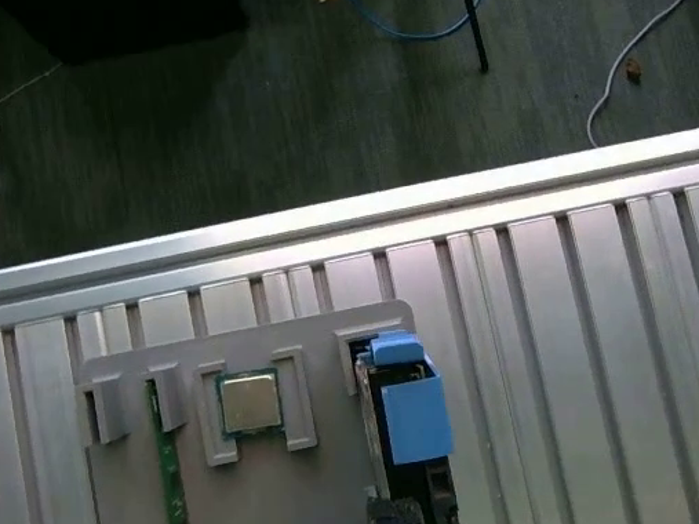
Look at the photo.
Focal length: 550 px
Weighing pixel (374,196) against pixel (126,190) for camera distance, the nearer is pixel (374,196).
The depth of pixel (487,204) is 36 cm.
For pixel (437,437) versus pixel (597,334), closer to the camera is pixel (437,437).
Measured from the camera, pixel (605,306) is 34 cm away.
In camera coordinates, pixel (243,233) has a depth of 34 cm.
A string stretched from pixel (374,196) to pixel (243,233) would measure 9 cm.
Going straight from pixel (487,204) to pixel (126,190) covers 100 cm.
